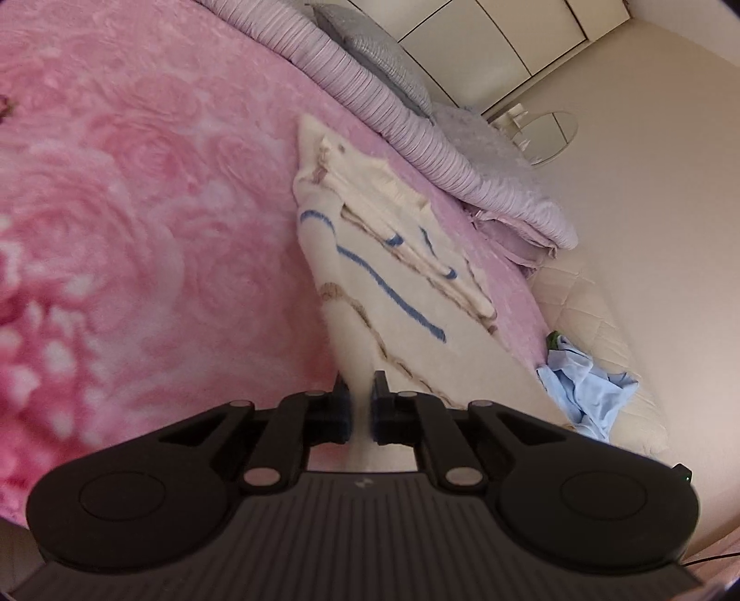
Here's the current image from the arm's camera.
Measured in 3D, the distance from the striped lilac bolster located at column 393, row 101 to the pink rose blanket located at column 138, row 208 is 75.9 cm.
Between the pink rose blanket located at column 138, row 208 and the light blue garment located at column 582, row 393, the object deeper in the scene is the light blue garment.
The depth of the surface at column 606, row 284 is 124.8 cm.
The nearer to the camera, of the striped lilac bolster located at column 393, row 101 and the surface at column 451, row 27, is the striped lilac bolster located at column 393, row 101.
